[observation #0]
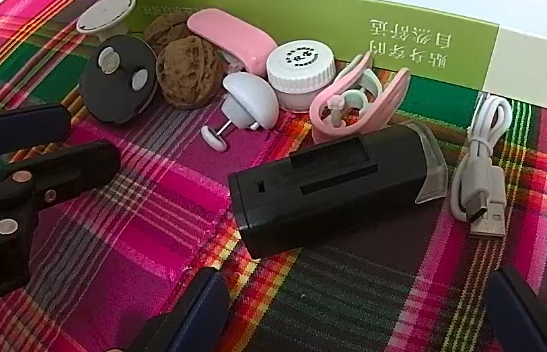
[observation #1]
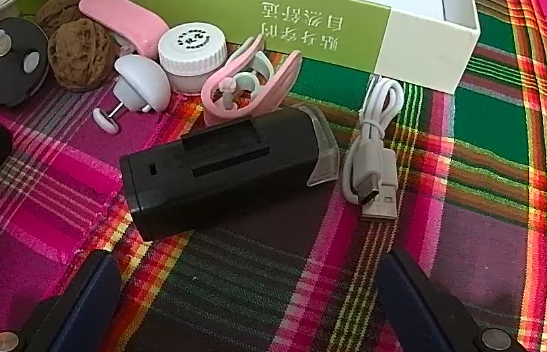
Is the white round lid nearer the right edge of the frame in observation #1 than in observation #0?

no

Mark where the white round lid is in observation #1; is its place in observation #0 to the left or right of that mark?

right

